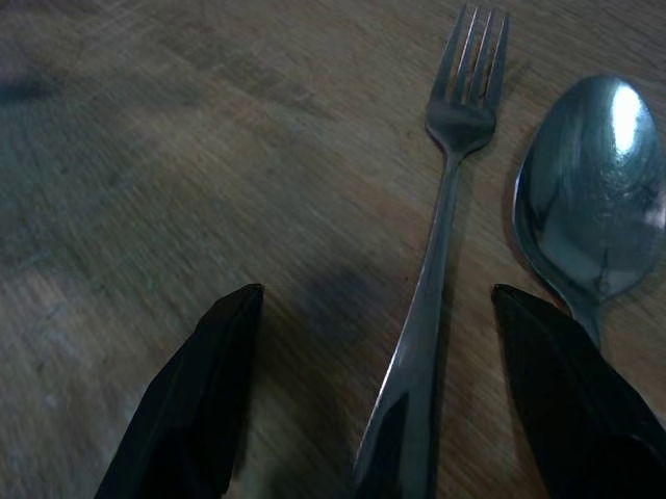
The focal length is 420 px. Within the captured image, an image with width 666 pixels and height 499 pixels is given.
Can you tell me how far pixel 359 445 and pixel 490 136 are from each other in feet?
0.316

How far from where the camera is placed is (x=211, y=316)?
0.086 metres

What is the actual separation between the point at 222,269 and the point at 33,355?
49 millimetres

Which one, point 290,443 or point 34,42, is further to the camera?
point 34,42

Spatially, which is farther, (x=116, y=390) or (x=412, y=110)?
(x=412, y=110)

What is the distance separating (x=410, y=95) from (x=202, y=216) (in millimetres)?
78

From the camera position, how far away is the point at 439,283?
108 millimetres

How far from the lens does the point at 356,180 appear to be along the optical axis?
0.405 ft

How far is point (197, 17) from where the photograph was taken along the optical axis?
16.3 centimetres

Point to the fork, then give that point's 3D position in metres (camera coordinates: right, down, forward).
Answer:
[442,239], at (0.029, -0.001, 0.113)

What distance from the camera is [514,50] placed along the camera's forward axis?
148mm

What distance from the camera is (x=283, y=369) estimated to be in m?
0.099

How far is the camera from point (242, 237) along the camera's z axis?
118 mm

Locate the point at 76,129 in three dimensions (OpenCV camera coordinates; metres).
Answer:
(-0.086, -0.038, 0.140)

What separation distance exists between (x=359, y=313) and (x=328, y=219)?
2.9 centimetres

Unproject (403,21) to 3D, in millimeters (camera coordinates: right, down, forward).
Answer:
(26, -84, 158)

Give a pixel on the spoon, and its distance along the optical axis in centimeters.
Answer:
[593,199], 11.0 centimeters

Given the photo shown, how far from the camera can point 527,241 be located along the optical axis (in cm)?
11.1

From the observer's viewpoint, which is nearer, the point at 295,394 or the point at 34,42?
the point at 295,394
